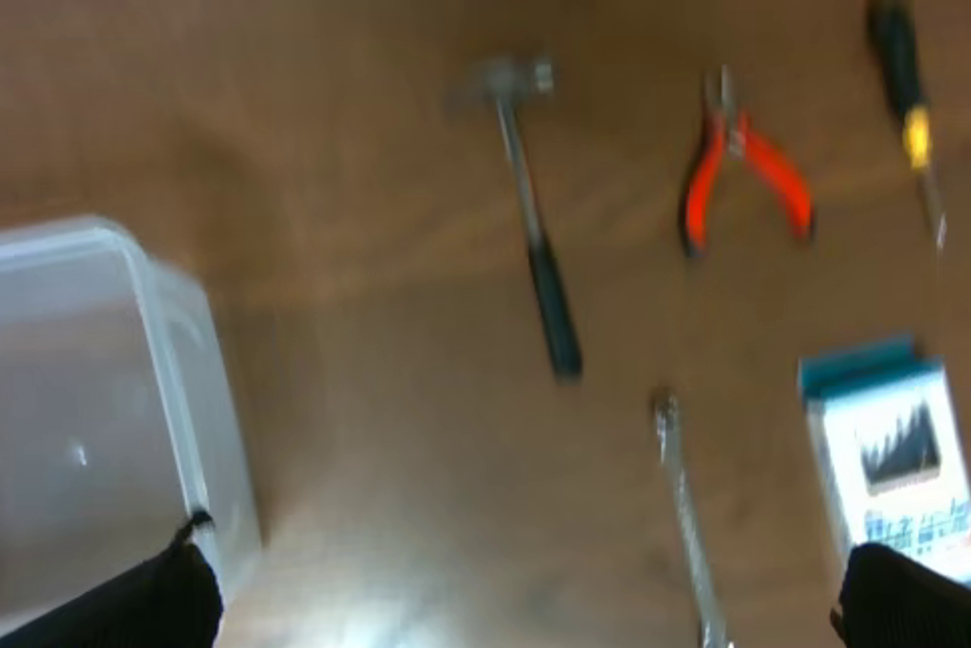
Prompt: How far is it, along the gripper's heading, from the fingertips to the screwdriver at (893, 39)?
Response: approx. 356 mm

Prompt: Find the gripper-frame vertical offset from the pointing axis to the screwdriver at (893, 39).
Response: up by 85 mm

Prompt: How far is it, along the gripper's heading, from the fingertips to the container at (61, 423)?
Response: approx. 234 mm

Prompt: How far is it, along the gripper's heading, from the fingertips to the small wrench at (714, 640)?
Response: approx. 208 mm

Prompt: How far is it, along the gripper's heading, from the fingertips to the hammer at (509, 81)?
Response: approx. 338 mm

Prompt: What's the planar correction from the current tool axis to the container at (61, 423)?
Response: left by 255 mm and down by 108 mm

